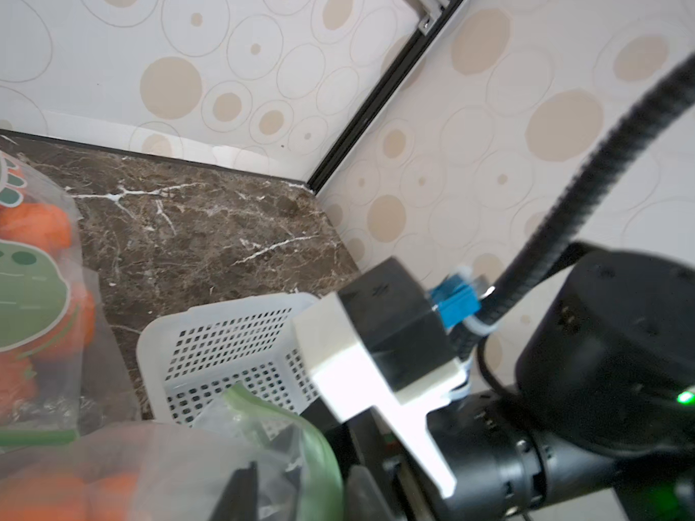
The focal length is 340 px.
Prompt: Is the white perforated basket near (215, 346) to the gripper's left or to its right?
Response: left

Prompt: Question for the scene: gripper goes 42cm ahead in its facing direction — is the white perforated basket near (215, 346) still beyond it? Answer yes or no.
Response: no

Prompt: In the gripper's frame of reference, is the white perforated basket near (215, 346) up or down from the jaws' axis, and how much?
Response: down: 15.2cm

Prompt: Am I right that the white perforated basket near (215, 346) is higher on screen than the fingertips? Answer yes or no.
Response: yes

